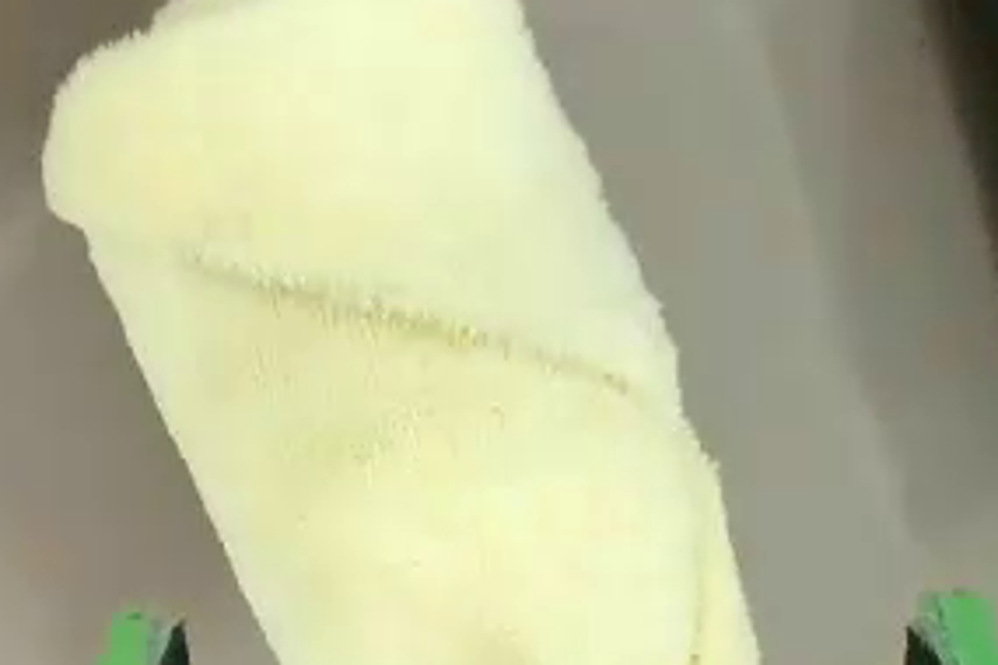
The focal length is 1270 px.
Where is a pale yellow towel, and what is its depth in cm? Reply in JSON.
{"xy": [446, 477], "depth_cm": 17.9}
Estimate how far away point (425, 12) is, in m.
0.17
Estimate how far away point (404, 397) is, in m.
0.17
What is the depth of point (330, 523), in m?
0.18
